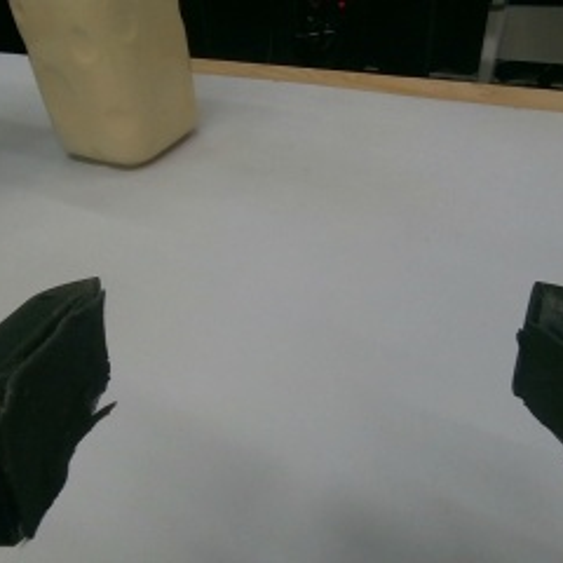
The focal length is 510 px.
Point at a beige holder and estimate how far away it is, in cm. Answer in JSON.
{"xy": [106, 45], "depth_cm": 29.1}
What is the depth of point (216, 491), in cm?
16.5
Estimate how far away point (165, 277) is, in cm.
25.3
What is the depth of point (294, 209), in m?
0.289
